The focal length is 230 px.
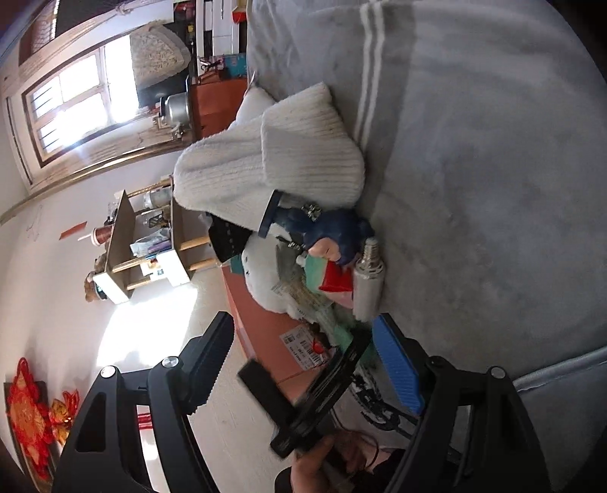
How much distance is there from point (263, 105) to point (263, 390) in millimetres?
337

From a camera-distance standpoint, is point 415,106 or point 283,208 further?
point 283,208

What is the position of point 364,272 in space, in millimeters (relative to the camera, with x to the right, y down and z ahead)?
(56, 17, 205)

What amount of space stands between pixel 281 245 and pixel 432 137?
0.811 feet

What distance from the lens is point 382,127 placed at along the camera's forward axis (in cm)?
14.7

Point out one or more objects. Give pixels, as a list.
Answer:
- window (84, 91)

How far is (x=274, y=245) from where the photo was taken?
0.328m

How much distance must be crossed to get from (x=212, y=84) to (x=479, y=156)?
1428mm

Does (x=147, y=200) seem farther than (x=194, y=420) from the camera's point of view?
Yes

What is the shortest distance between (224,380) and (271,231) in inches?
23.14

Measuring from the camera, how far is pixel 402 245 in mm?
169

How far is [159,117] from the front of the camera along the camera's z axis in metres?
1.549

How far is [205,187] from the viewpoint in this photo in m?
0.201

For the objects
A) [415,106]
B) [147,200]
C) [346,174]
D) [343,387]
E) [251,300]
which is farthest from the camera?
[147,200]

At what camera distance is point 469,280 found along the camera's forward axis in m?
0.115

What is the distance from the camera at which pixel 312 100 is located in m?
0.181

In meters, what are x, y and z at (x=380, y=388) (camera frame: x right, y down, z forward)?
(0.103, 0.178, 0.258)

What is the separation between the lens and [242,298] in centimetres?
46.7
